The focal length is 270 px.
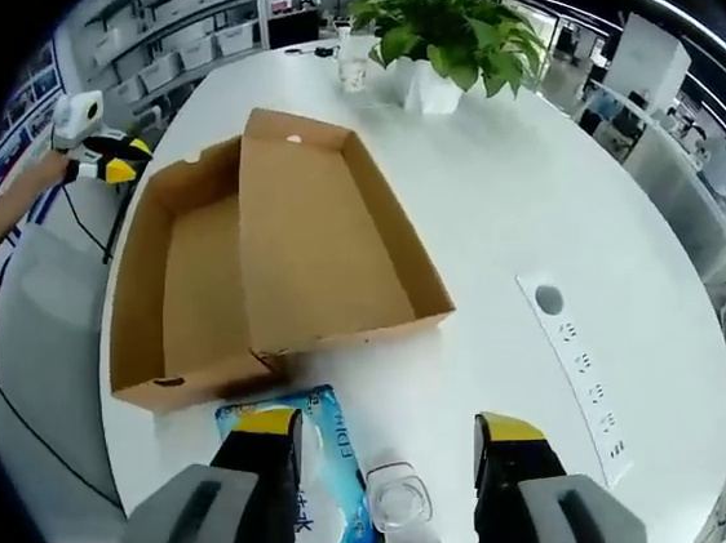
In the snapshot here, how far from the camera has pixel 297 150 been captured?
13.07 inches

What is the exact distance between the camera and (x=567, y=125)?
550mm

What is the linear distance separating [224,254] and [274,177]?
0.11 m

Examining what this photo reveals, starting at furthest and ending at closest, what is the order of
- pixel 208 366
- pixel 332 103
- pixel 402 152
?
1. pixel 332 103
2. pixel 402 152
3. pixel 208 366

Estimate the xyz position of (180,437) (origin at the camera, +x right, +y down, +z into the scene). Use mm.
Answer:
(-194, 164, 194)

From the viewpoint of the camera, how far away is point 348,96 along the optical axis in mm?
544

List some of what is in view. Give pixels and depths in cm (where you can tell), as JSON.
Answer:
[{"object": "clear small container", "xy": [395, 497]}, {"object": "socket strip", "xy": [583, 368], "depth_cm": 21.8}]

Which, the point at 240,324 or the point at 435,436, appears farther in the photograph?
the point at 240,324

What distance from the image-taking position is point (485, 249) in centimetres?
30.3

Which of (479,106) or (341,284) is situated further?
(479,106)

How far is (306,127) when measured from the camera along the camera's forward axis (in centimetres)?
33.3

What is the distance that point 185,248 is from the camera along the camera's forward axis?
0.32 m

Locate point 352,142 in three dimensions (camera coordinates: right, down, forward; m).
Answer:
(-0.019, -0.183, 0.356)

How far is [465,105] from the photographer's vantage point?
0.53 meters

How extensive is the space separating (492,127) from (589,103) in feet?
11.42

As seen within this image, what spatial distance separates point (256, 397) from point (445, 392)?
17.5 cm

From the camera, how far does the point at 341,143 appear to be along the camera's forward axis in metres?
0.37

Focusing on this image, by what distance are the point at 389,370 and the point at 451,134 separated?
0.43 metres
